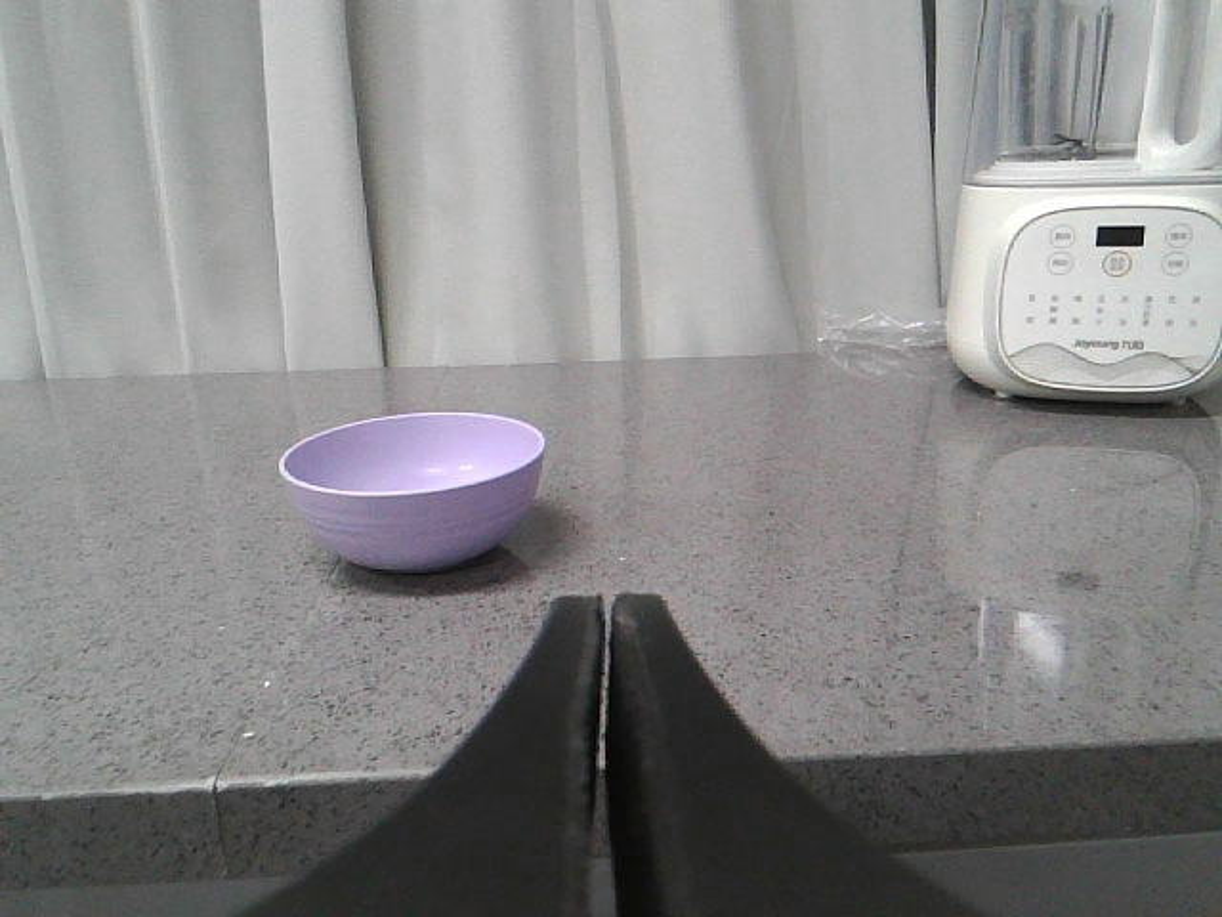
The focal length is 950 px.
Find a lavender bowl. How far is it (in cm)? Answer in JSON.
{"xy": [426, 497], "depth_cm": 42.2}
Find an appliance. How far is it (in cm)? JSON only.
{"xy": [1089, 239], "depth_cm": 66.3}
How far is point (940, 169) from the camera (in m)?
0.899
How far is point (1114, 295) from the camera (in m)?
0.667
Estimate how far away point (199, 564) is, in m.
0.493
